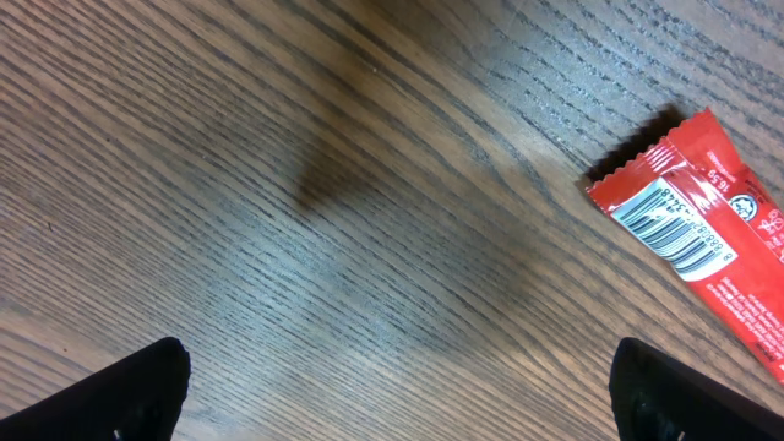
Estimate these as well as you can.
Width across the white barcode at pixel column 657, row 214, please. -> 0.6 in
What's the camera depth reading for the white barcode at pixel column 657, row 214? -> 4.3 in
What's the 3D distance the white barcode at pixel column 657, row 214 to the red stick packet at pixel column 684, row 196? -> 0.3 in
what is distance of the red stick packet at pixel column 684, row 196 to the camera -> 4.2 in
